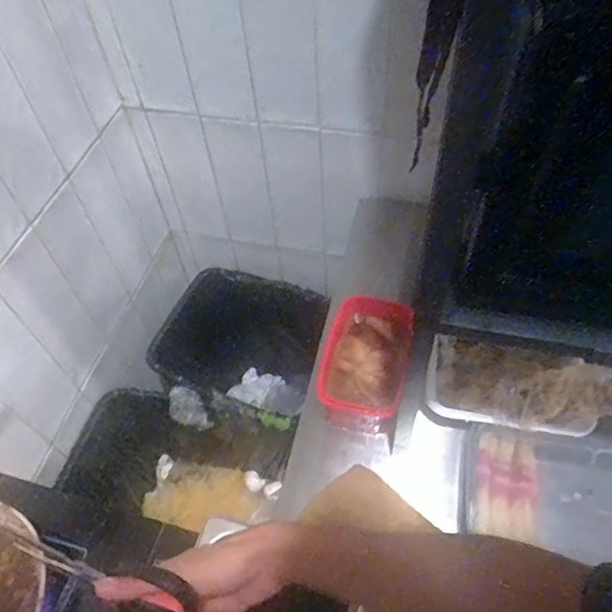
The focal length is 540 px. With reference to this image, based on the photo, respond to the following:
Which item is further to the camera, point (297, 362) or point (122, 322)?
point (297, 362)

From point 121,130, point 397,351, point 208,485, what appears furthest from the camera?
point 208,485

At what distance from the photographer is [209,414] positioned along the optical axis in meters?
0.982

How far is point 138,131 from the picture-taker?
3.143 ft

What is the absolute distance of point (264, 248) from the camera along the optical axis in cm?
115.8

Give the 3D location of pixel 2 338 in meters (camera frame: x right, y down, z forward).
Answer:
(-0.418, 0.045, 0.747)

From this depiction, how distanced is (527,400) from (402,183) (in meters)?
0.444

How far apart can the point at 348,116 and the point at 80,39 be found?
16.04 inches

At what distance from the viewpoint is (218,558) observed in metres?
0.423

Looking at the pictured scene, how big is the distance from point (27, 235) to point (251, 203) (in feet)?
1.379

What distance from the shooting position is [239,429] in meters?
0.990

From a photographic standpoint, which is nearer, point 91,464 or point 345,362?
point 345,362

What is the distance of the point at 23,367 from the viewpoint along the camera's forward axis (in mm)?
802

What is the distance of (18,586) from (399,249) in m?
0.778

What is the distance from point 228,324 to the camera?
124.4 centimetres

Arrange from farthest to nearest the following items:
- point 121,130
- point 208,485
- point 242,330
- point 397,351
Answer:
point 242,330, point 208,485, point 121,130, point 397,351

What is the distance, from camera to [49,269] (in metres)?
0.823

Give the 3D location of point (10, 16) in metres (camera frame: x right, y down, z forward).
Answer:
(-0.361, -0.353, 0.656)

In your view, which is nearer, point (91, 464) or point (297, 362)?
point (91, 464)

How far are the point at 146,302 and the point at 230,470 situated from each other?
40.5 centimetres

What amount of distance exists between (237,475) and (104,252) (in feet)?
1.794

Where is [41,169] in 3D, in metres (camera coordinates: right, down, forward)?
(-0.374, -0.193, 0.764)

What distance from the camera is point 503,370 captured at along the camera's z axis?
0.642 meters
